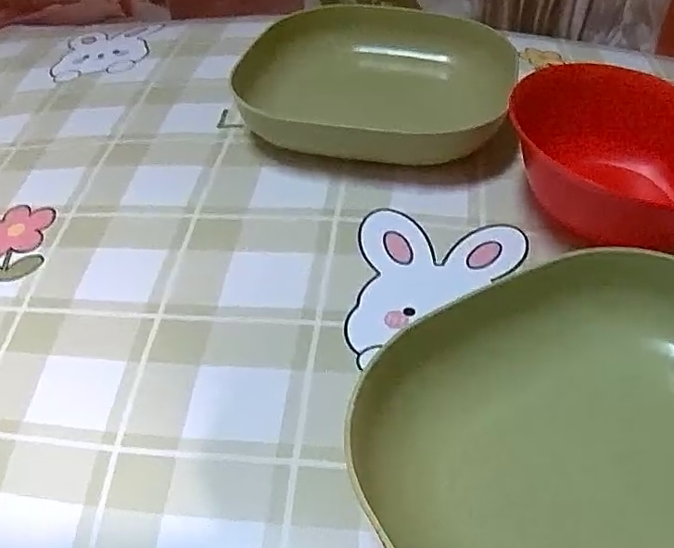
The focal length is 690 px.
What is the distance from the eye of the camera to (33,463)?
218mm

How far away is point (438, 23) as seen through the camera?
1.276 feet

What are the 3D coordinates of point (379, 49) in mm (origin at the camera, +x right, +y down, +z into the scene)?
(22, -134, 396)

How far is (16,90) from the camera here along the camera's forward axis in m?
0.414

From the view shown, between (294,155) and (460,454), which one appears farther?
(294,155)

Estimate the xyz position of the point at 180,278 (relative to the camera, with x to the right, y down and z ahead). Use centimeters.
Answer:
(-6.4, 0.1, 27.7)

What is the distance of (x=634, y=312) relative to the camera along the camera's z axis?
0.221 metres

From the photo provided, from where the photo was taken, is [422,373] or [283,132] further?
[283,132]

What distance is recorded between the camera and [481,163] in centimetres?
32.4

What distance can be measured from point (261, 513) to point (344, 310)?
3.41 inches

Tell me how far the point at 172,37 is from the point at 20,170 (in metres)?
0.156

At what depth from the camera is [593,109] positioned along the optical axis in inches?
12.25

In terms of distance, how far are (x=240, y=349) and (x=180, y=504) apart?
64mm

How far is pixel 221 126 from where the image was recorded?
1.167 ft

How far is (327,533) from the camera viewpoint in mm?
196

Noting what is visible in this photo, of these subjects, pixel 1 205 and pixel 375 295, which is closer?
pixel 375 295

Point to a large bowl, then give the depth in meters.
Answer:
(633, 156), 0.314 meters

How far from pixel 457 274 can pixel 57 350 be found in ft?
0.524

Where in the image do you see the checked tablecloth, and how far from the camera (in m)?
[77, 360], 0.249 m

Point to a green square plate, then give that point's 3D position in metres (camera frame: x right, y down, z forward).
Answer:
(596, 452), at (0.079, 0.054, 0.196)
